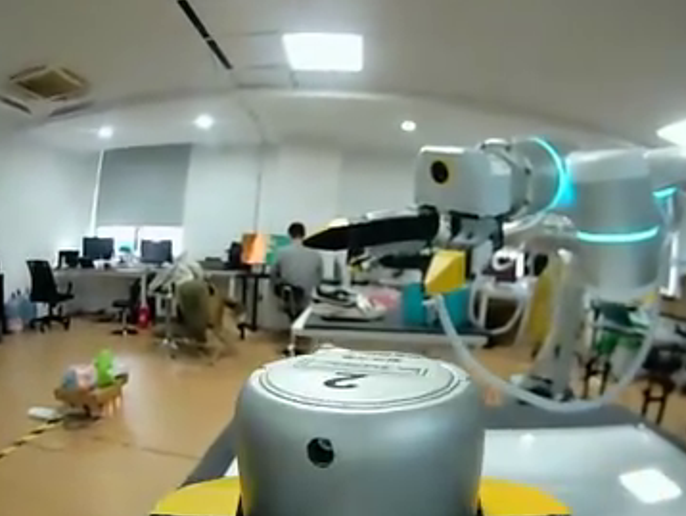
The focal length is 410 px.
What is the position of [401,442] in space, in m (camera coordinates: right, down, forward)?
(0.009, 0.030, 0.061)

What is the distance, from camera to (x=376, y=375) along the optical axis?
8.2cm

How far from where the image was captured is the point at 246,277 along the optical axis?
15.185 feet

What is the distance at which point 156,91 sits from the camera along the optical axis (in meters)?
3.680

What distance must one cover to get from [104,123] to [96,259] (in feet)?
5.865

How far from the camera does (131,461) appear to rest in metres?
1.581

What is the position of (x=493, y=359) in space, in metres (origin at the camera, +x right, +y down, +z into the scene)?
(1.540, 1.022, 3.864)

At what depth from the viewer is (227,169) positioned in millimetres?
4892

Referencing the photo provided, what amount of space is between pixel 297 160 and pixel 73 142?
315.3 centimetres

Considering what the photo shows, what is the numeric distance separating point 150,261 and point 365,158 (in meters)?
2.974

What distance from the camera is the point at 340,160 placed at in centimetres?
493.5

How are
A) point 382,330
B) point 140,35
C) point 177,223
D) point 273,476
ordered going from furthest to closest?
point 177,223 > point 140,35 > point 382,330 > point 273,476

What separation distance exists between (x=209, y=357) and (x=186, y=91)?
2678 mm

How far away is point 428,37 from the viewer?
2642 mm

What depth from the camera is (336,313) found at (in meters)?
1.576

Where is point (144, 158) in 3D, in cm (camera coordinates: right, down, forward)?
(-262.4, -137.7, 483.6)

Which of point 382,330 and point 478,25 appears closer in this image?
point 382,330

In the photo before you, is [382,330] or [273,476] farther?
[382,330]

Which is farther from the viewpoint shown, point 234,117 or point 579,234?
point 234,117

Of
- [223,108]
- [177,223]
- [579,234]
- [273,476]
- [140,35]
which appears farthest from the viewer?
[177,223]

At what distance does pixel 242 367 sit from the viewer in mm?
3394

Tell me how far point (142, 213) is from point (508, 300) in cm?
467.7

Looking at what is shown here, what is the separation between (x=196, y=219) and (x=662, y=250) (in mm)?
5028
